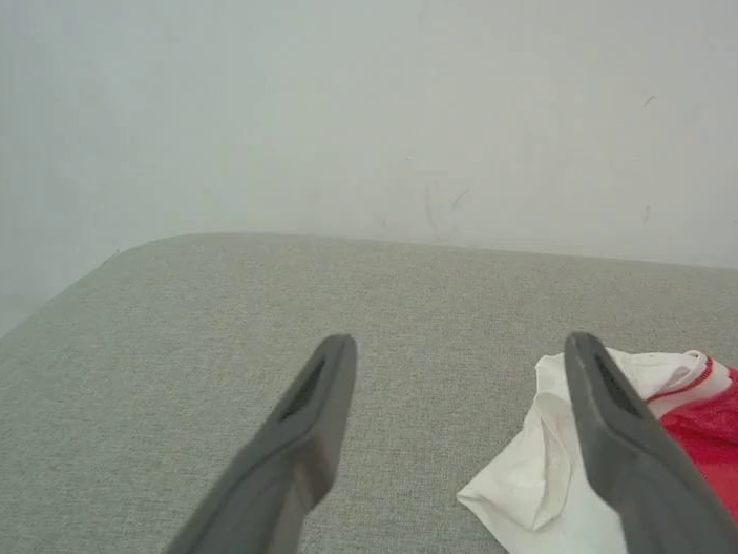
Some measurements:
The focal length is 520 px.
Input: Which of these is closer to the viewer: the surface at (147, 343) or the surface at (530, 87)? Use a full sentence.
Output: Between the surface at (147, 343) and the surface at (530, 87), the one that comes first in depth is the surface at (147, 343).
Input: Estimate how far the surface at (214, 102) lies from the surface at (54, 195) in the physical scene. Use a full sentence.
Output: As the crow flies, the surface at (54, 195) to the surface at (214, 102) is 28.4cm.
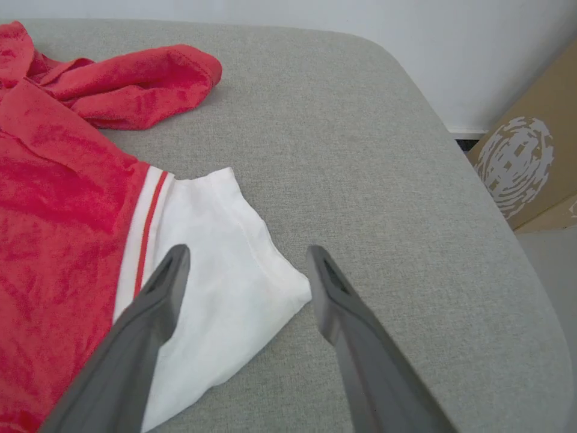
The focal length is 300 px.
Input: Which of these is closer to the viewer: the surface at (544, 261) or the surface at (486, 311)? Use a full sentence.
Output: Between the surface at (544, 261) and the surface at (486, 311), the one that comes first in depth is the surface at (486, 311).
Input: Estimate how far the surface at (544, 261) lies from the surface at (563, 361) in the physical scene. Use a full sentence.
Output: As the crow flies, the surface at (563, 361) to the surface at (544, 261) is 63.6cm.
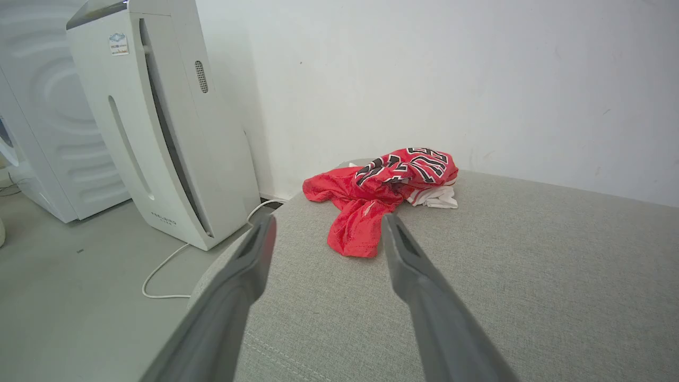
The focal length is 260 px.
Input: Which of these is closer to the viewer: the surface at (445, 107) or the surface at (279, 186)? Use a full sentence.
Output: Between the surface at (445, 107) and the surface at (279, 186), the one that comes first in depth is the surface at (445, 107).
Input: Estimate how far the surface at (279, 186) lies from the surface at (632, 150) in the physical scene. Use a full sentence.
Output: As the crow flies, the surface at (632, 150) to the surface at (279, 186) is 106.6cm.
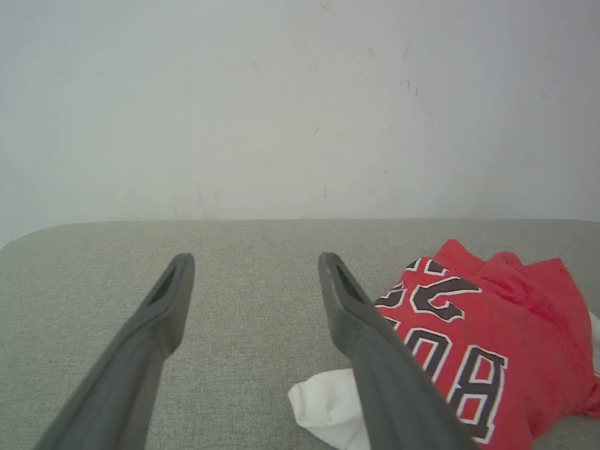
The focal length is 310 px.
Input: Which of these is closer to the viewer: the surface at (242, 140) or the surface at (210, 370)? Use a full sentence.
Output: Between the surface at (242, 140) and the surface at (210, 370), the one that comes first in depth is the surface at (210, 370).
Input: Estimate how far the surface at (490, 284) lies from the surface at (352, 46) in the physical scene. Use a full sentence.
Output: As the crow flies, the surface at (352, 46) to the surface at (490, 284) is 45.1cm.
